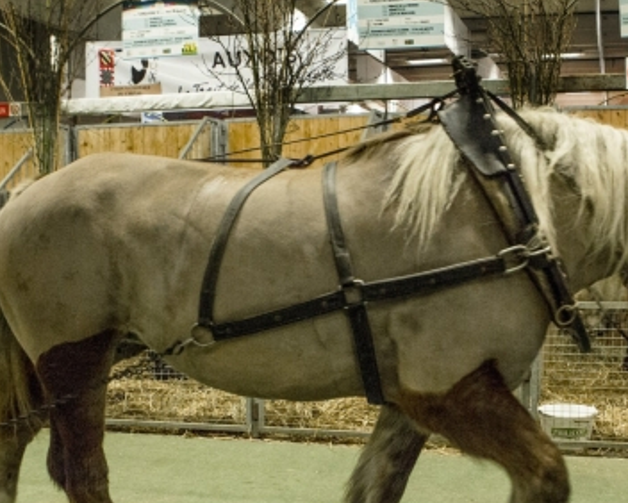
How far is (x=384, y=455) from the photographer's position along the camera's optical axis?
274 centimetres

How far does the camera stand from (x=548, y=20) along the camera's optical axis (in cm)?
459

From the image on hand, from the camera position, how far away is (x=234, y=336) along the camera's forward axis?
246cm

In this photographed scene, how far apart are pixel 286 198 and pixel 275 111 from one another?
8.19ft

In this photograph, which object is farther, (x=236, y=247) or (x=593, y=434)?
(x=593, y=434)

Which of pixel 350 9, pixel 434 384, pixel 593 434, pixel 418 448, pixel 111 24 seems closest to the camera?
pixel 434 384

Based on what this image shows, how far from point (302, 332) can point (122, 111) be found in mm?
4413

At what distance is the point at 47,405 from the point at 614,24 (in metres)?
12.2

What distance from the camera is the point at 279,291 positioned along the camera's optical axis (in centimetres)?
243

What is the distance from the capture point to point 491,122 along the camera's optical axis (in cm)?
238

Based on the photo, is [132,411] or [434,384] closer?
[434,384]

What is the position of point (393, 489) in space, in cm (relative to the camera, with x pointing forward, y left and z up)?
(272, -24, -73)

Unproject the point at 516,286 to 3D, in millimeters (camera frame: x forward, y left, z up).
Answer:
(2302, -520, -90)

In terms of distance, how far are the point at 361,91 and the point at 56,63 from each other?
70.6 inches

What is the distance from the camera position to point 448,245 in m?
2.33

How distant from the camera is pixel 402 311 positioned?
2328 mm

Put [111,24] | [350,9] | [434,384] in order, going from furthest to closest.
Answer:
[111,24], [350,9], [434,384]

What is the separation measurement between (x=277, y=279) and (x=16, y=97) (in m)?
8.84

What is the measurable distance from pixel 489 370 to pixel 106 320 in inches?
46.0

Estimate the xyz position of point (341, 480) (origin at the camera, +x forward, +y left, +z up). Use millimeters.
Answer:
(4210, -131, -1094)

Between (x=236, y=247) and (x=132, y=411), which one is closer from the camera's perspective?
(x=236, y=247)

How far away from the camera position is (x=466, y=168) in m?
2.36

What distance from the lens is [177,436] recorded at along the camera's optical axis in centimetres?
510
